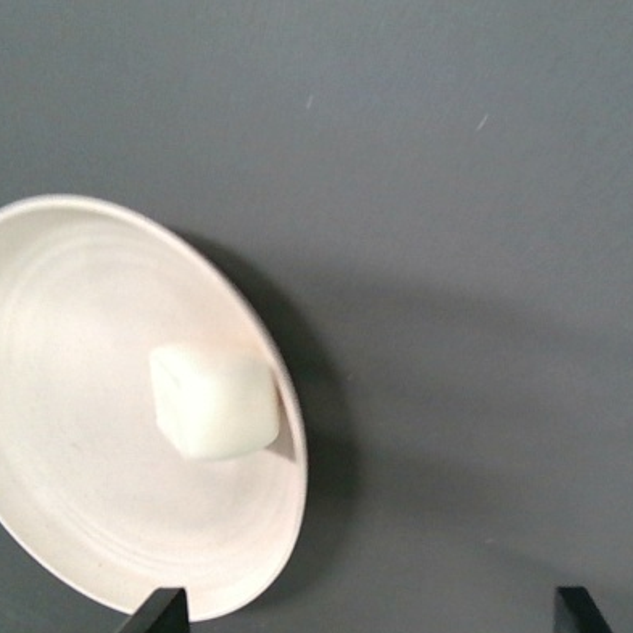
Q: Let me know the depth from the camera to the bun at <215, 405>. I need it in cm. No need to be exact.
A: 24 centimetres.
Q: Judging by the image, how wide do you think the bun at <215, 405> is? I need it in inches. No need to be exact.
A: 2 inches.
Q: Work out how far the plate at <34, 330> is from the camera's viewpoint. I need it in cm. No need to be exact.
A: 29 centimetres.
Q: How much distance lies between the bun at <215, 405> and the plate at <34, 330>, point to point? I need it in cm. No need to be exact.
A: 12 centimetres.
